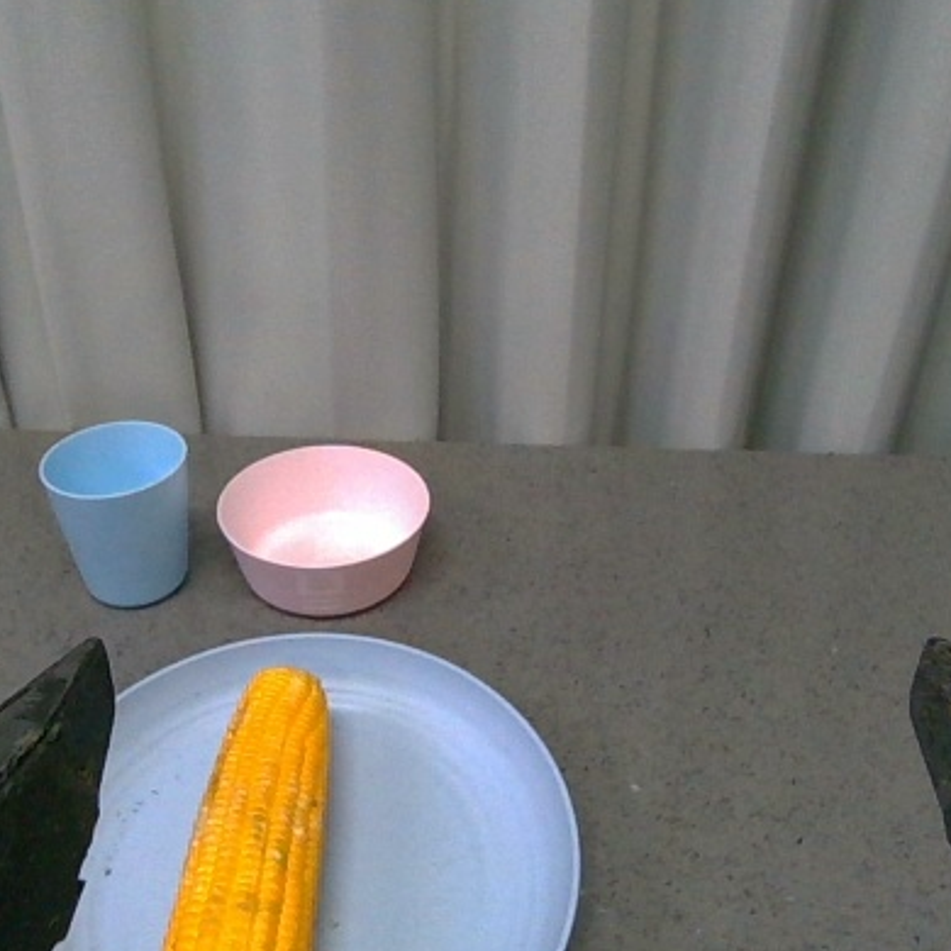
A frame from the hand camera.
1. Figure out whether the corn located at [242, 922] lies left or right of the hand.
left
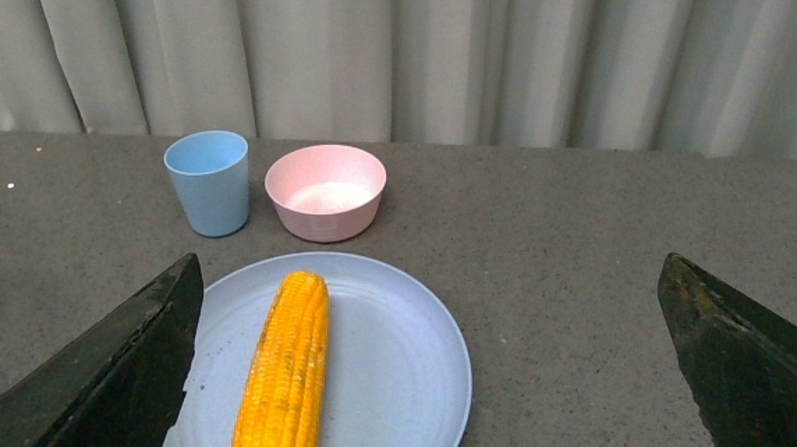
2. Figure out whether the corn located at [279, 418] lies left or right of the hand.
left
